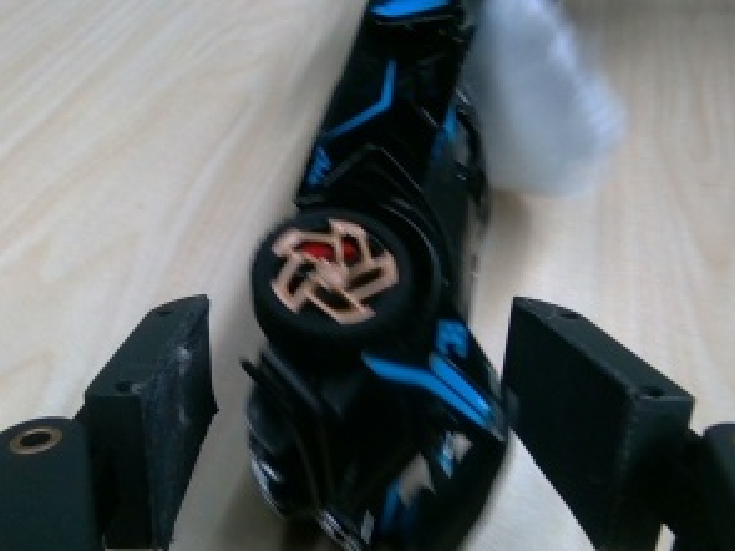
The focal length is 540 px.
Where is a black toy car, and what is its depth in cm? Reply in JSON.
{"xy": [374, 412], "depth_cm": 7.9}
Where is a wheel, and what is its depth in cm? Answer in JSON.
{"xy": [335, 285], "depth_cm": 8.1}
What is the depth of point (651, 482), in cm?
6.7
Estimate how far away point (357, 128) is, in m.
0.098
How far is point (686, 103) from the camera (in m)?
0.211
